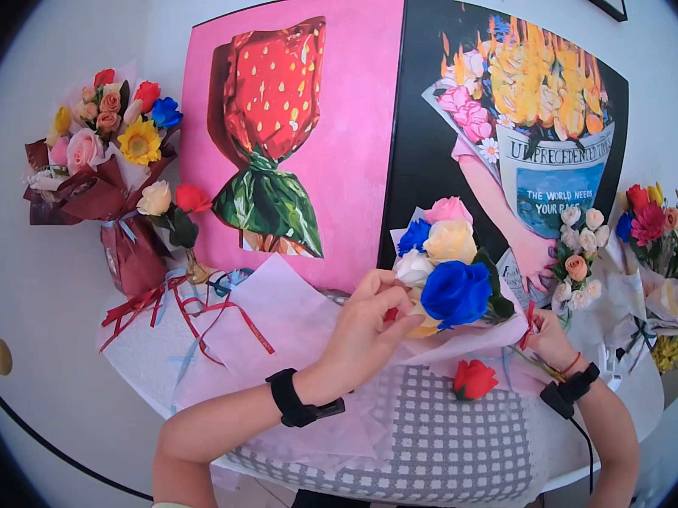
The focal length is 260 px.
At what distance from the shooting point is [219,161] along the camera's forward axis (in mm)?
437

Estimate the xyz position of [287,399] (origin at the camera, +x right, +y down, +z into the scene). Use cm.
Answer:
(-4.6, 12.5, 19.6)

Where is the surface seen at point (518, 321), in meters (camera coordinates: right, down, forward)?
(0.237, 0.092, 0.278)

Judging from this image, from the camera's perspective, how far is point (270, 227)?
0.470m

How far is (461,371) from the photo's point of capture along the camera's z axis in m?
0.310

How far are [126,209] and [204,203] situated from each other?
0.568 ft

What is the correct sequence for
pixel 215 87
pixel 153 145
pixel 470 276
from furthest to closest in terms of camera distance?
pixel 215 87 > pixel 153 145 > pixel 470 276

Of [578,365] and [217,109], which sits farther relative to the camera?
[217,109]

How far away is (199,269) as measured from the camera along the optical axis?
0.505 meters

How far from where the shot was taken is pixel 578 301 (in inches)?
12.27

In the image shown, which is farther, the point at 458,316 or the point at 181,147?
the point at 181,147

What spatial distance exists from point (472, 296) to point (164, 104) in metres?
0.523

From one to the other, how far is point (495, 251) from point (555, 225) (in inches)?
5.26

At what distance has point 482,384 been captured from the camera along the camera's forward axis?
0.277 m

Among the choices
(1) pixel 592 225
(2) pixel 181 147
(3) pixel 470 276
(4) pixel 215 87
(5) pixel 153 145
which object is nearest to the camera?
(3) pixel 470 276

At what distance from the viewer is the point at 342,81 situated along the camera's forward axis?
337mm

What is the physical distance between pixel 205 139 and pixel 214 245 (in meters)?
0.225

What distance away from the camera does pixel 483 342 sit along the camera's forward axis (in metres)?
0.240

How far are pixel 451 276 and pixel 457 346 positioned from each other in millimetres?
79

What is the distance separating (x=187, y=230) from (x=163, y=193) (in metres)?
0.095

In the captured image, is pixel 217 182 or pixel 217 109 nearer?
pixel 217 109

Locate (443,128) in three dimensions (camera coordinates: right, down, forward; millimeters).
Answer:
(158, -193, 344)

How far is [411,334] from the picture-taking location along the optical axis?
9.72 inches
